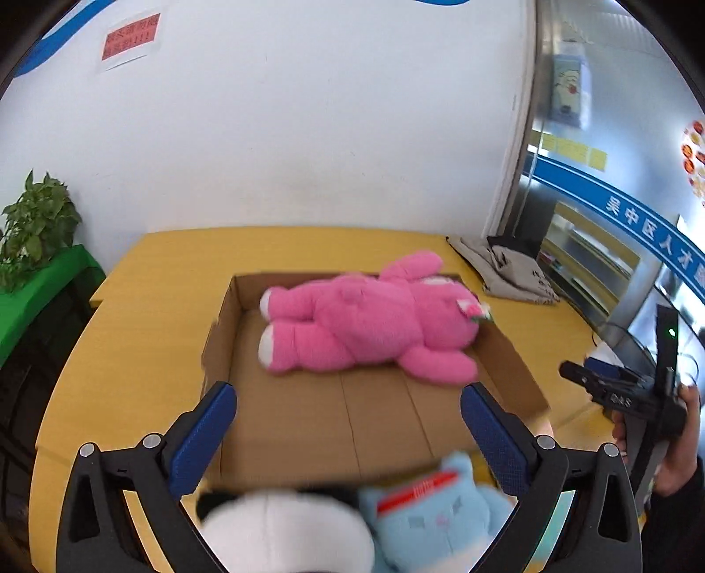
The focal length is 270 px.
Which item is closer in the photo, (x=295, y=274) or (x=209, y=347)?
(x=209, y=347)

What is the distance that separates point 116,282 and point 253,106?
2.045ft

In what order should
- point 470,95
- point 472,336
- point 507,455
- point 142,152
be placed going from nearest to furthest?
point 507,455 < point 472,336 < point 142,152 < point 470,95

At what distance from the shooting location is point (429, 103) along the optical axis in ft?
2.230

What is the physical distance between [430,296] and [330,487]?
314 millimetres

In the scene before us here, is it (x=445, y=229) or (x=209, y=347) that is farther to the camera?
(x=445, y=229)

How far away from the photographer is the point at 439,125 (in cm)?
73.3

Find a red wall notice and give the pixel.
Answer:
(130, 37)

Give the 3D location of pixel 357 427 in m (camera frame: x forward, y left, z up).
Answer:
(0.336, -0.011, -0.166)

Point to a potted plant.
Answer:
(35,225)

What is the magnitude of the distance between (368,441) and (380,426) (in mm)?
29

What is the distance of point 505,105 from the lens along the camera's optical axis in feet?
2.263

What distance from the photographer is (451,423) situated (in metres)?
0.352

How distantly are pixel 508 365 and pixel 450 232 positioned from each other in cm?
73.9

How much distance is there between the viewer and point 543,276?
29.42 inches

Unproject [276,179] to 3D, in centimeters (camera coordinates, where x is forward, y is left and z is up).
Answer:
(76.5, 22.6, 38.8)

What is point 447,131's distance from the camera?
749 millimetres

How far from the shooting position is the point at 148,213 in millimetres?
711

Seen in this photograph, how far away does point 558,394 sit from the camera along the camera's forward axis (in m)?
0.409
